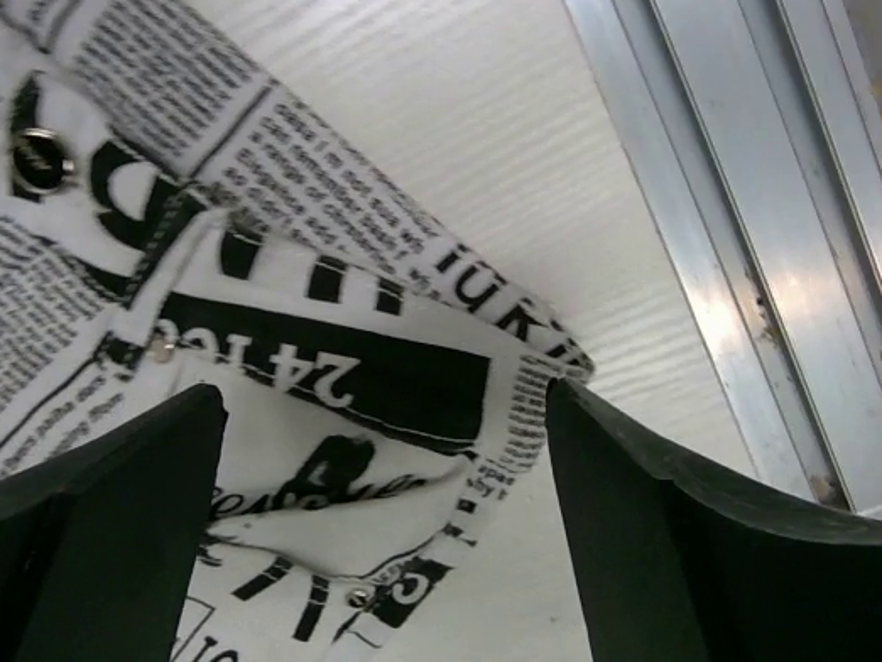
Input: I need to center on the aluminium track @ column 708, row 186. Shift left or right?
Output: right
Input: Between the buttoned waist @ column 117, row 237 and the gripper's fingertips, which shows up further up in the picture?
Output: the buttoned waist @ column 117, row 237
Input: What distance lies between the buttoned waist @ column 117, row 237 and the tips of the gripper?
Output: 9.0 centimetres
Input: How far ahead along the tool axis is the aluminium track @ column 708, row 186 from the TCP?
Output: 5.9 centimetres
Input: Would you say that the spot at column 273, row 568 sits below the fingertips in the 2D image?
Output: yes
